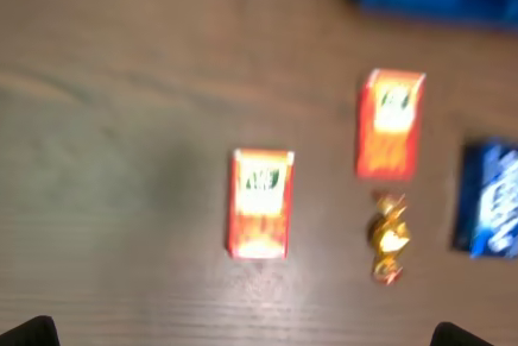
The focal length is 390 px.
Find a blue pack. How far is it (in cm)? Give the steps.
Pixel: (497, 200)
Endpoints: (487, 255), (502, 142)
Span in the image = sqrt((502 - 487)**2 + (255 - 142)**2) = 114 px
Real span ~ 7.2 cm
Distance from the camera = focal length * real span / span in the image = 390 * 7.2 / 114 = 24.6 cm
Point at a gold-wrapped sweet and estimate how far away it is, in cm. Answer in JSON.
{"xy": [390, 234], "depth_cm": 25.0}
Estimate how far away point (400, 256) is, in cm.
25.8
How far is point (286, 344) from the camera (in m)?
0.250
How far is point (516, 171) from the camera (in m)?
0.240
